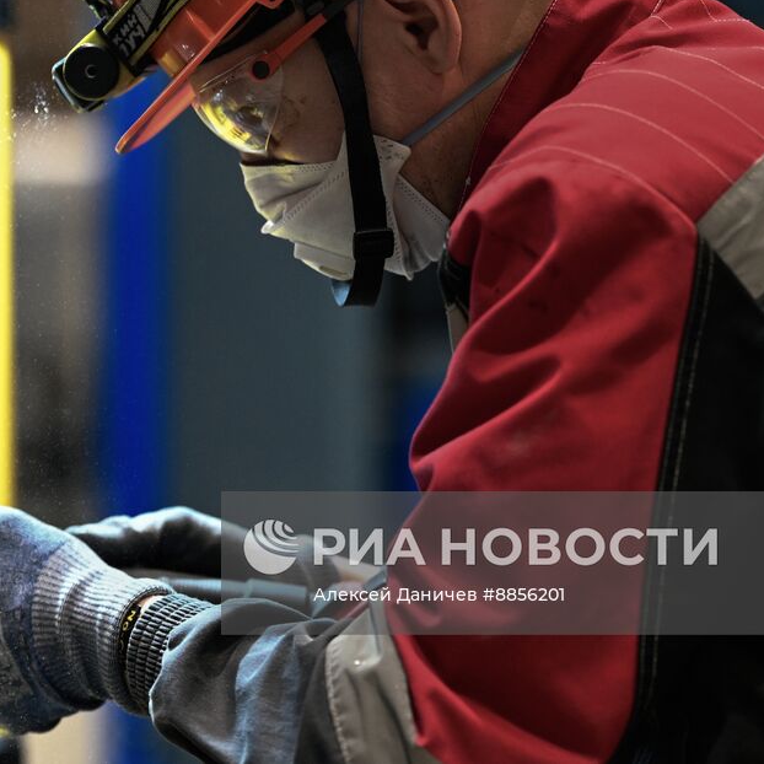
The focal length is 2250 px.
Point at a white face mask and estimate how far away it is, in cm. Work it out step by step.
Pixel: (329, 202)
Edge pixels: (268, 233), (522, 50)
Size in pixels = √((522 − 268)² + (233 − 50)²) = 313 px
True size ≈ 16.4 cm
Depth = focal length × true size / size in pixels = 2250 × 16.4 / 313 = 117.9 cm
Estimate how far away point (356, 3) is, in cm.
113.4
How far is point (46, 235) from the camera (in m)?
1.420
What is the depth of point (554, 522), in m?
0.957
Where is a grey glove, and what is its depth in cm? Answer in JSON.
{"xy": [15, 622], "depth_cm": 116.4}
